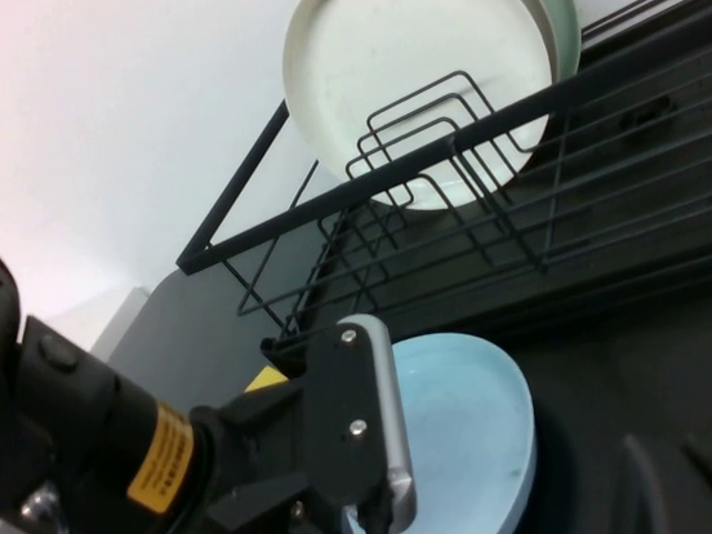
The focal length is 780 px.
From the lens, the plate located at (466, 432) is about 42.3 cm away.
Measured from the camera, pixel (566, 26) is 54.8 cm away.
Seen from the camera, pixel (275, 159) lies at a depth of 82.8 cm.
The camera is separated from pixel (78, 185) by 91.9 cm.
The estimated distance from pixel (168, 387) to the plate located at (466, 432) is 33.2 cm.
